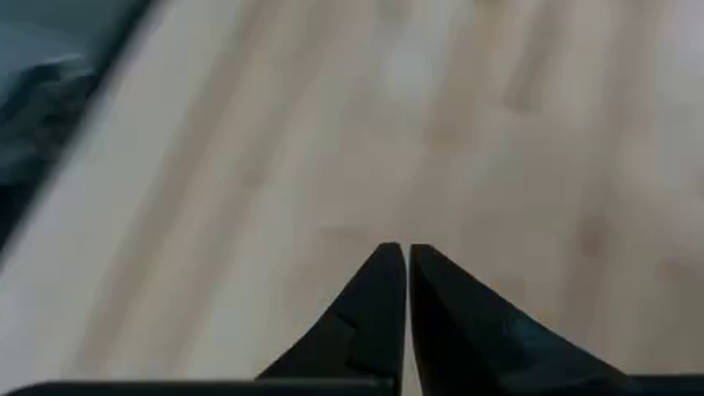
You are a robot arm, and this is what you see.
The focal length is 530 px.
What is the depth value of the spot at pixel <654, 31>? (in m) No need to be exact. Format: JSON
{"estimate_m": 0.47}
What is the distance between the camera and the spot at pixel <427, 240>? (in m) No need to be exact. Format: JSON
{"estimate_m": 0.39}
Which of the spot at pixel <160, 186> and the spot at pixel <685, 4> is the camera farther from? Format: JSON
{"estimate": "spot at pixel <685, 4>"}
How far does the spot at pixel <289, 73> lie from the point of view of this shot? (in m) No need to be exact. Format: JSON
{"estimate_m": 0.43}
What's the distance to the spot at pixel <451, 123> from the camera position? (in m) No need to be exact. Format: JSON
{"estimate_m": 0.42}
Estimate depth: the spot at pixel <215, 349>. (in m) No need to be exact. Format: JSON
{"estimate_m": 0.36}
